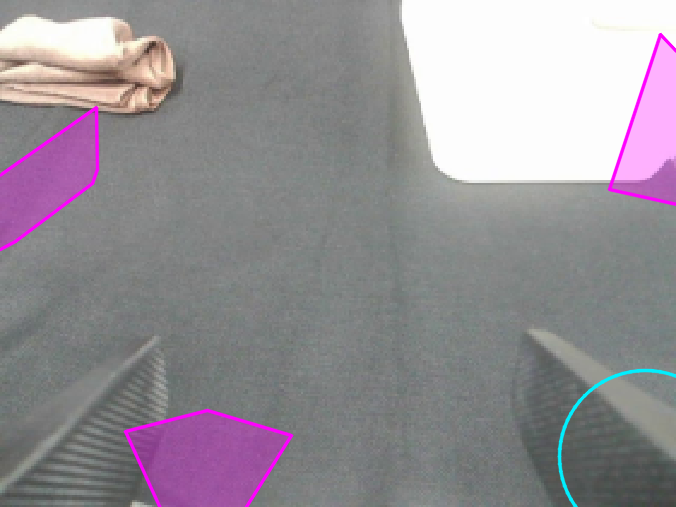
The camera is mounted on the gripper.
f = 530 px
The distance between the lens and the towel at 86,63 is 19.4 inches.
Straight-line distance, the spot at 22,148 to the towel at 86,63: 3.8 inches.
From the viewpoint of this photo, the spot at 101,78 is 20.3 inches away.
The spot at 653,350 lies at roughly 15.4 inches from the camera.
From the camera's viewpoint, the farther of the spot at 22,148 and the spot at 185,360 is the spot at 22,148.
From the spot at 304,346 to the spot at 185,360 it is 3.3 inches.
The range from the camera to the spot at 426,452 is 13.4 inches.
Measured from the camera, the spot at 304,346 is 15.0 inches away.
